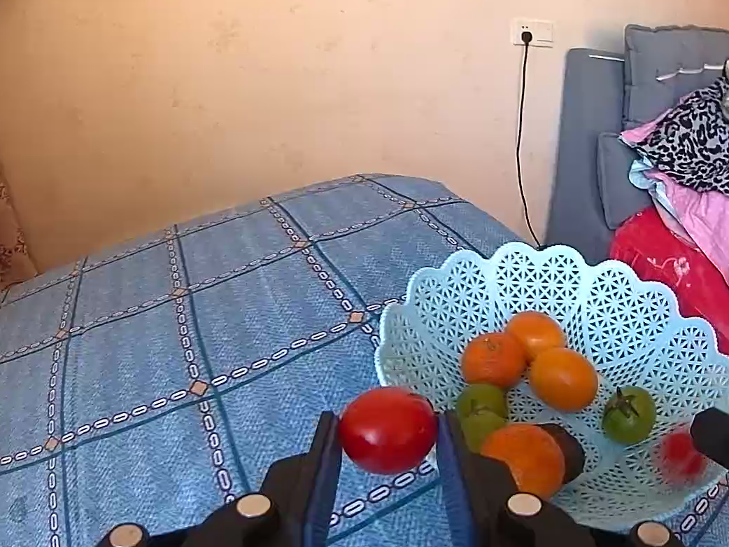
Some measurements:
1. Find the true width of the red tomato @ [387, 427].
Around 2.7 cm, I'd say.
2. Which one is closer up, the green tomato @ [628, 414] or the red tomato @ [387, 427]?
Pretty sure it's the red tomato.
